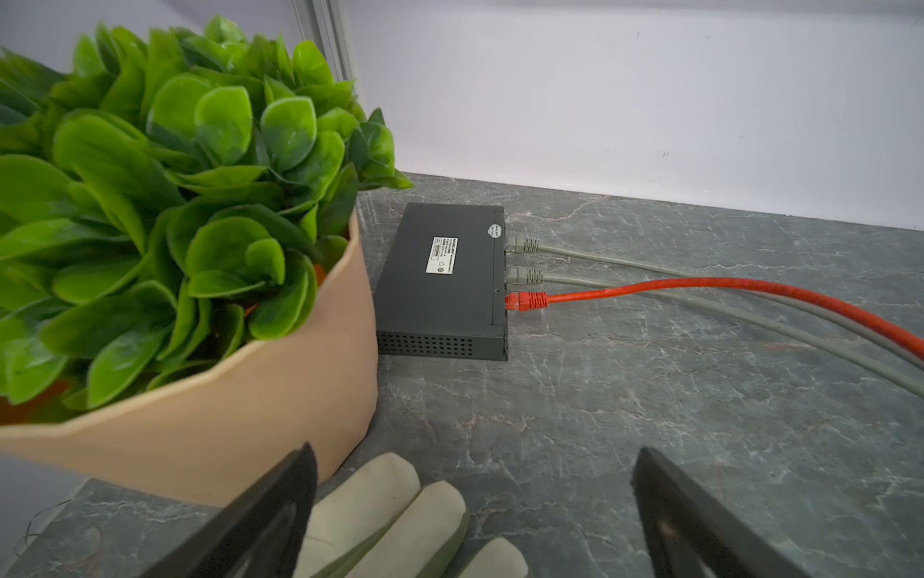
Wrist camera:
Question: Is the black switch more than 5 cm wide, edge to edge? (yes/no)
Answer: yes

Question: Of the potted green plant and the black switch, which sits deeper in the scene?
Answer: black switch

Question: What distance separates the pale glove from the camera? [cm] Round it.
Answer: 16

